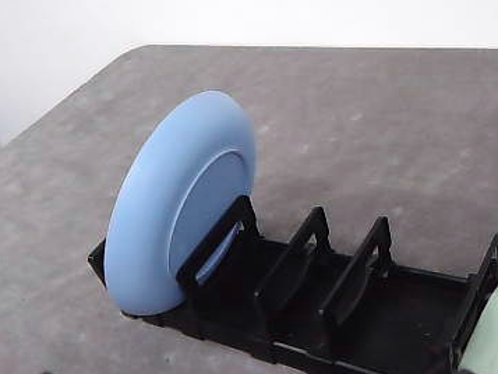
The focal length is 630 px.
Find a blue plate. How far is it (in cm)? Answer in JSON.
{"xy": [194, 165], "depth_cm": 46.5}
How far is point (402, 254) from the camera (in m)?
0.555
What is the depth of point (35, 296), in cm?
67.3
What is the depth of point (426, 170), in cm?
62.9
